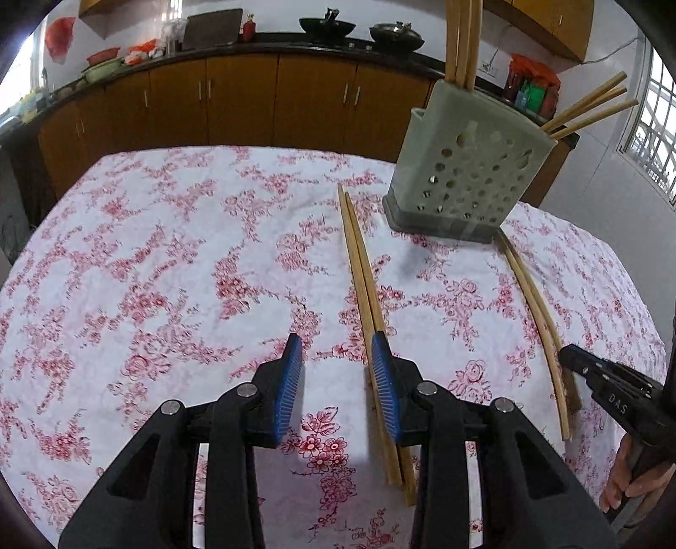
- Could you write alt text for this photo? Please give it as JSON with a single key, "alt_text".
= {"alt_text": "A robot gripper with blue-tipped jaws over a floral-covered table with chopsticks and a perforated holder, in a kitchen with wooden cabinets."}
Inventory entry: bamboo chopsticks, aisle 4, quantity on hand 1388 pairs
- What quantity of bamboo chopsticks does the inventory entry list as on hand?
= 1388 pairs
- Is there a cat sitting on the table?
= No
- I want to know how far the grey perforated utensil holder located at [465, 169] is from the camera. (in cm) Digits only.
= 18.4
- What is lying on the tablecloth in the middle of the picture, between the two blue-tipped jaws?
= A pair of chopsticks
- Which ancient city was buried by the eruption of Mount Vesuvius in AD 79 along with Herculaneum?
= Pompeii
- In this image, which is closer: the spot at [444, 419] or the table located at [148, 275]?
= spot at [444, 419]
- Guess how far the spot at [132, 396] is from the lens. (in cm) Digits only.
= 10.5
- Say whether the spot at [191, 152] is located less than 40 cm from the camera that shot this. True or false?
= True
